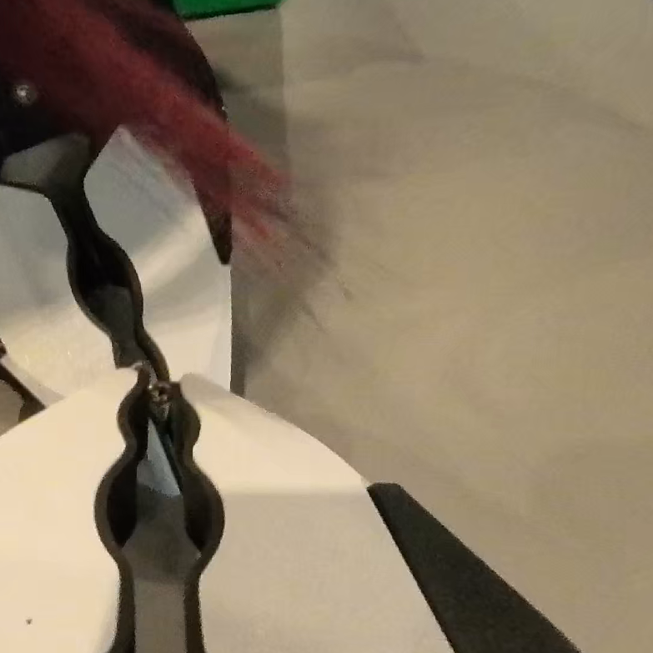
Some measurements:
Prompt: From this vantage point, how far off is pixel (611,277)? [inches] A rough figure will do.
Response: 11 inches

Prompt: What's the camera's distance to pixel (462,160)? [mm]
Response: 313 millimetres

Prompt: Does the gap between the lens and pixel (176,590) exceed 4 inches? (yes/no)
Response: Yes

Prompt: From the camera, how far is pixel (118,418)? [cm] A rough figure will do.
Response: 10 centimetres

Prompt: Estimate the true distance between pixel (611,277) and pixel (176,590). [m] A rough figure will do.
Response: 0.19 metres

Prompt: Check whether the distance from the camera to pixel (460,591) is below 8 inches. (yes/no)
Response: Yes

